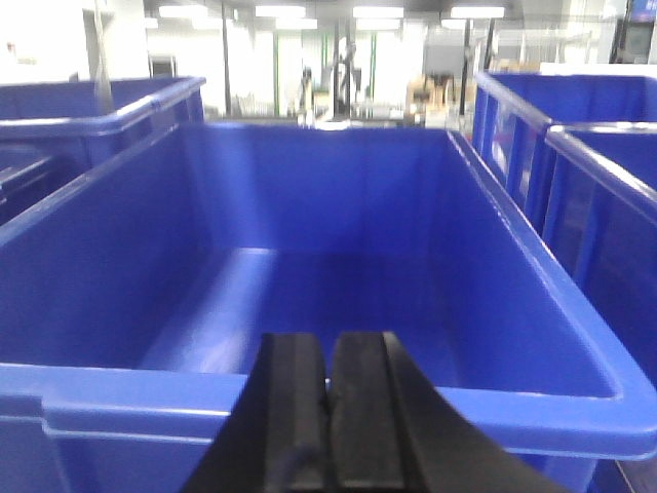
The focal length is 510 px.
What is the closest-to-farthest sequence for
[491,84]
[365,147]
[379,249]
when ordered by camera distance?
[365,147] → [379,249] → [491,84]

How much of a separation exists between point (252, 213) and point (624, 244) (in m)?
0.415

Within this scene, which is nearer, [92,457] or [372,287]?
[92,457]

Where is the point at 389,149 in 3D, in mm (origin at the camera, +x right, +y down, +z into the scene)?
(75, -97, 617)

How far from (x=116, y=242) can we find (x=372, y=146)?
1.021ft

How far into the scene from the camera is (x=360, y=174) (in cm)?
63.0

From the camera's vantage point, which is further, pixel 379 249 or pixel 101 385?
pixel 379 249

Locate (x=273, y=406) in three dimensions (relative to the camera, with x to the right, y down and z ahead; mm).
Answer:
(-9, 30, 87)

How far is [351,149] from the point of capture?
0.619 m

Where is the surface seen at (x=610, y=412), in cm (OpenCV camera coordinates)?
(10.2, 6.6, 18.5)

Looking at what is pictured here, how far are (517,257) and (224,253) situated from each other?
1.421ft

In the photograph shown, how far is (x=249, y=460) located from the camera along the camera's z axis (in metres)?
0.074

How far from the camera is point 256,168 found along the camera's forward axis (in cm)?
63.3

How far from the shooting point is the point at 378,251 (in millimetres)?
665

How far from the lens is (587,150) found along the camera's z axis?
0.493 m

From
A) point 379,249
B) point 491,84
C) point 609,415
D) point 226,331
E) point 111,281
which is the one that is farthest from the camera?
point 491,84

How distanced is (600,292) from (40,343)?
1.484ft

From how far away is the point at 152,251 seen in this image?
530mm

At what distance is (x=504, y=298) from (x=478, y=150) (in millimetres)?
630

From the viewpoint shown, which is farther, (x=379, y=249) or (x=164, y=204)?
(x=379, y=249)

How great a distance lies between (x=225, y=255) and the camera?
0.657m

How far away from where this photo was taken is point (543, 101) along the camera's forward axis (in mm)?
966
